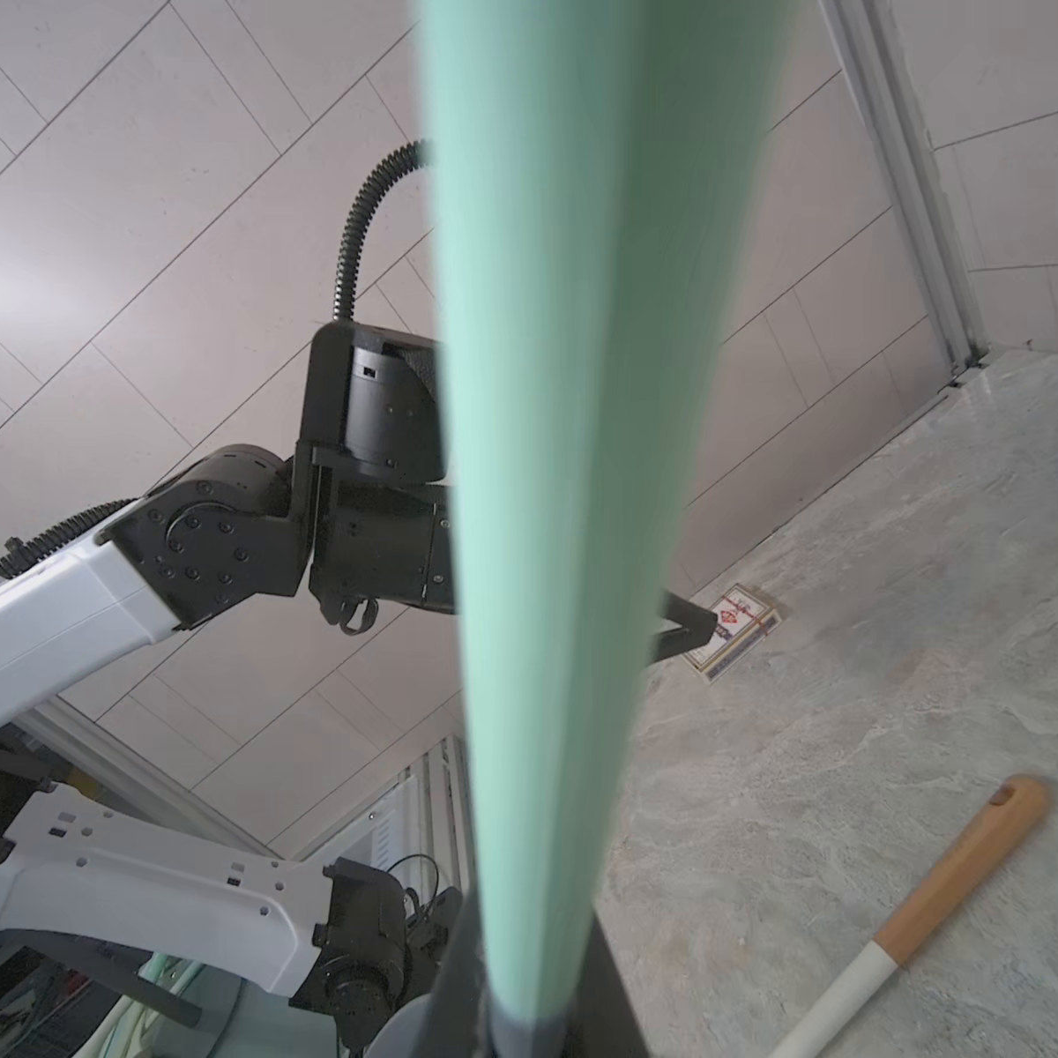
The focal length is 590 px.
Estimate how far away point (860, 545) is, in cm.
56.3
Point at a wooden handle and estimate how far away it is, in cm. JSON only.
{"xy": [1015, 809], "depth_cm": 33.3}
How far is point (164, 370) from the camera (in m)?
0.59
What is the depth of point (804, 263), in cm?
63.2
